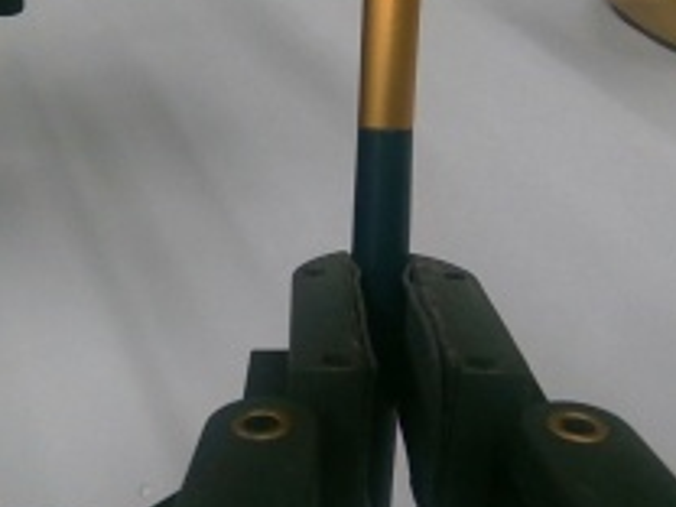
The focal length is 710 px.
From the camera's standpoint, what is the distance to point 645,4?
0.864 ft

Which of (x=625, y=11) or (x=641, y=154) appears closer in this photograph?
(x=641, y=154)

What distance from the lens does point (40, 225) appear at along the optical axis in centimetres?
26.3

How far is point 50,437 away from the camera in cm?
20.5

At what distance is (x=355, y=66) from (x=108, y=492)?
189mm

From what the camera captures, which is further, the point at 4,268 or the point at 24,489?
the point at 4,268

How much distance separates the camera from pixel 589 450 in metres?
0.064

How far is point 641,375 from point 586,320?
2.2 centimetres

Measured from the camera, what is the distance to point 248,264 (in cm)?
23.4

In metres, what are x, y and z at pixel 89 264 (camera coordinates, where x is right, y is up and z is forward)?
(-0.088, -0.004, 0.246)

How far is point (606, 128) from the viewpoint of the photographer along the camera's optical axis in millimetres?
248

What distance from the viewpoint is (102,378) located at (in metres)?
0.215

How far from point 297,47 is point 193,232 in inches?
4.17

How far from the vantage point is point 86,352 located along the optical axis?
0.223 metres

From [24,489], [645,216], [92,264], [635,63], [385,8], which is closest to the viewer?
[385,8]

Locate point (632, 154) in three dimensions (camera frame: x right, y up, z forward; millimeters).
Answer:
(97, 33, 238)

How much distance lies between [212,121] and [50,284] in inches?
3.58

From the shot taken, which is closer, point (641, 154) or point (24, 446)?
point (24, 446)

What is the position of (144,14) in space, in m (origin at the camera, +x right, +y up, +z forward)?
(-0.094, 0.116, 0.346)

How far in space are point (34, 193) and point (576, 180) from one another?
202 millimetres

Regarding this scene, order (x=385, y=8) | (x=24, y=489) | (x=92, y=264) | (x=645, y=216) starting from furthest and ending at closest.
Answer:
(x=92, y=264) → (x=645, y=216) → (x=24, y=489) → (x=385, y=8)

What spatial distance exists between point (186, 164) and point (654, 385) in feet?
0.587

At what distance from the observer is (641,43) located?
273mm
